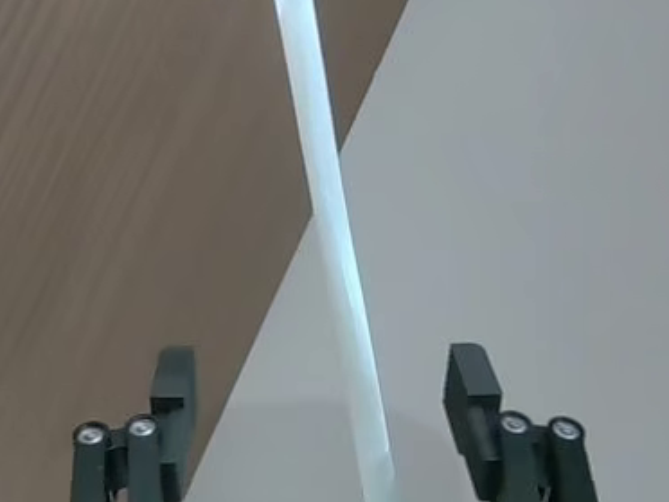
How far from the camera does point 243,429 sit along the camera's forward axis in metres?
0.754

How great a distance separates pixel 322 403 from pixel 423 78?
35.9cm

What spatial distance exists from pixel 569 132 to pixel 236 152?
1.123ft

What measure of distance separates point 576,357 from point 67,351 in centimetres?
45.4

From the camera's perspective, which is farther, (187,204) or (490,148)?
(490,148)

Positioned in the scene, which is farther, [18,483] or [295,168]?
[295,168]

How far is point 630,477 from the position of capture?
24.97 inches

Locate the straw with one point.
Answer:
[335,258]

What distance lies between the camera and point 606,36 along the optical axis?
702 mm

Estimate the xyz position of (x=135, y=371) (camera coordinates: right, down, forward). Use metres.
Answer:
(-0.156, 0.094, 0.551)

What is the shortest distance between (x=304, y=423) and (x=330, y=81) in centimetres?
34.7

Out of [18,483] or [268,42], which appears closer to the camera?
[18,483]

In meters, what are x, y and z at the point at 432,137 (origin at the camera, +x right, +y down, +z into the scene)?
(0.102, -0.119, 0.745)

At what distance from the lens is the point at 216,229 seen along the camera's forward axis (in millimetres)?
578

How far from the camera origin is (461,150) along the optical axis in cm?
73.5

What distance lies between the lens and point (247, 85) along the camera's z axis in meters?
0.527

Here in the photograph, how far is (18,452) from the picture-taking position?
0.449 meters

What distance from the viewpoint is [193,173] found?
0.509 metres
